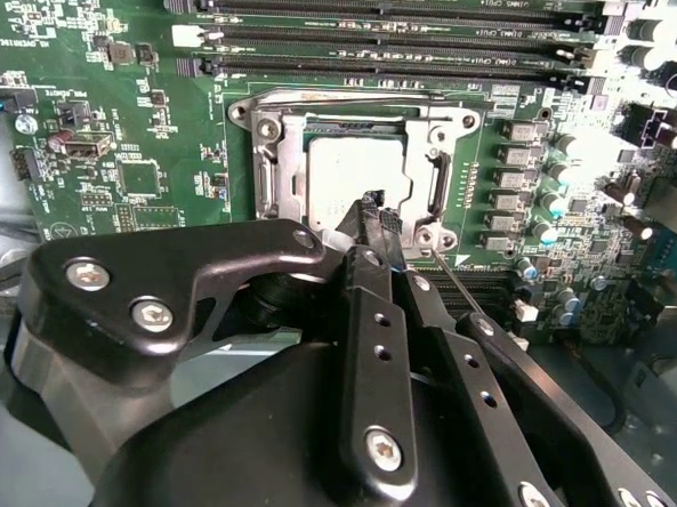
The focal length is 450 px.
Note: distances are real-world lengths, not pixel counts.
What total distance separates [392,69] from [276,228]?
0.10 m

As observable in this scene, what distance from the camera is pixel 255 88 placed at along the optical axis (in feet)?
0.58

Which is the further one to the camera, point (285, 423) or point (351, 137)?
point (351, 137)

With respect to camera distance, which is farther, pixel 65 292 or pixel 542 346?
pixel 542 346

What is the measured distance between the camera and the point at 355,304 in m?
0.10

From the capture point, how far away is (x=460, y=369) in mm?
90

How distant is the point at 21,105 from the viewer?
0.18 m

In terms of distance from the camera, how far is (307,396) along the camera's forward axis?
0.08 m

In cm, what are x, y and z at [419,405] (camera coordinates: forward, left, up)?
(8.5, -1.5, -2.9)

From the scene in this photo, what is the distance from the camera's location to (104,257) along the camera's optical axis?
0.08m

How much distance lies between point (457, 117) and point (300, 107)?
0.06 m

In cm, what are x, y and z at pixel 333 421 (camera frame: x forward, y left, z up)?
(7.0, 0.1, -2.6)

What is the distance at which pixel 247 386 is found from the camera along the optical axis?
0.07 meters

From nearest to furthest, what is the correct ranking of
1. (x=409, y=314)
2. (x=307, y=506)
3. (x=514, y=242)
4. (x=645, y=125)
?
1. (x=307, y=506)
2. (x=409, y=314)
3. (x=645, y=125)
4. (x=514, y=242)

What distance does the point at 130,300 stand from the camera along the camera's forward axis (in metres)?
0.07

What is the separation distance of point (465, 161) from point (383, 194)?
3.9 cm

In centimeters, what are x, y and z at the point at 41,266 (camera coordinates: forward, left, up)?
(7.1, 4.7, -0.2)

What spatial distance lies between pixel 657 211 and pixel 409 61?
0.428ft

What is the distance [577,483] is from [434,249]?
134 mm

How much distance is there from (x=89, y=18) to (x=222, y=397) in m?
0.16

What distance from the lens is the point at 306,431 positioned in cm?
7.1

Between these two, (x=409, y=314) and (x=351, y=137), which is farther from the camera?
(x=351, y=137)

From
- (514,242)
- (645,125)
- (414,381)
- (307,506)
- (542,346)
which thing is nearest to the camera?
(307,506)
